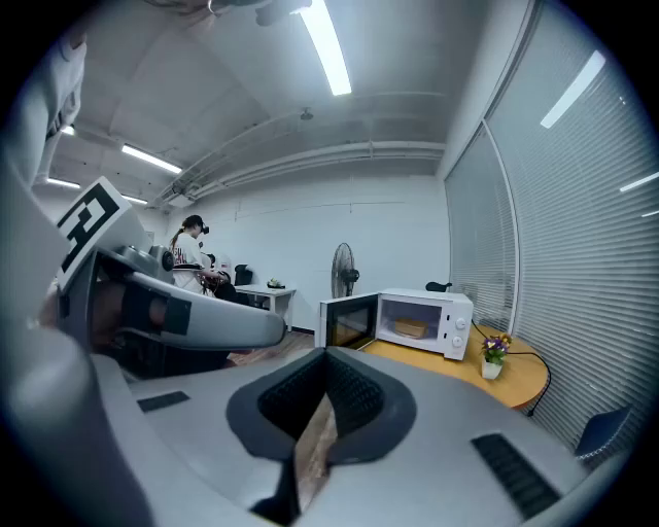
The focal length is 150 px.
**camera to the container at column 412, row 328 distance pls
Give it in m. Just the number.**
0.656

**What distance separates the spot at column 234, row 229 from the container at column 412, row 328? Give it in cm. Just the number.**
349.6

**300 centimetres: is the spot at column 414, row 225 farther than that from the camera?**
No

